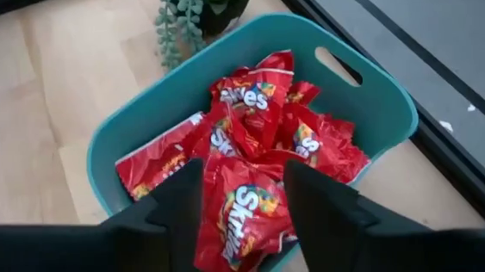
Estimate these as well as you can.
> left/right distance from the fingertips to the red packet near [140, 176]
Left: 67mm
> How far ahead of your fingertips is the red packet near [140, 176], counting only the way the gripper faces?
Roughly 76mm
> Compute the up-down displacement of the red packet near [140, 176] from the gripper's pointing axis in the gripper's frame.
Down: 52mm
